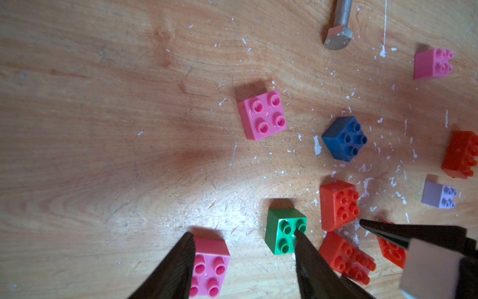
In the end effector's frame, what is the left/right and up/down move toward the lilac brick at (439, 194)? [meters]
right: 0.284 m and down: 0.080 m
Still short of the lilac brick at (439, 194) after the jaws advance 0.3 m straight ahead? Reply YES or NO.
NO
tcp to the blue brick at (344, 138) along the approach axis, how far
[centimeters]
8.4 cm
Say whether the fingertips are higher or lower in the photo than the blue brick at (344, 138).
lower
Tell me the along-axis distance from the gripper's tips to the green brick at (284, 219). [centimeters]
4.3 cm
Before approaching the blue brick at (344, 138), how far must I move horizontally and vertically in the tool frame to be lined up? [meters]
right: 0.099 m and up: 0.020 m
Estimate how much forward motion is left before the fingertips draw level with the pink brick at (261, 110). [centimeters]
6.4 cm
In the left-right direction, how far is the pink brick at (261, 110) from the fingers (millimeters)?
right: 16 mm
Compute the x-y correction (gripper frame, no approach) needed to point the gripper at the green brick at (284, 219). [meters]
right: 0.039 m and down: 0.035 m
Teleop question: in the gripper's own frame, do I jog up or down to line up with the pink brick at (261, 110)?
up
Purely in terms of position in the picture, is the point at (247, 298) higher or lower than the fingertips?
lower
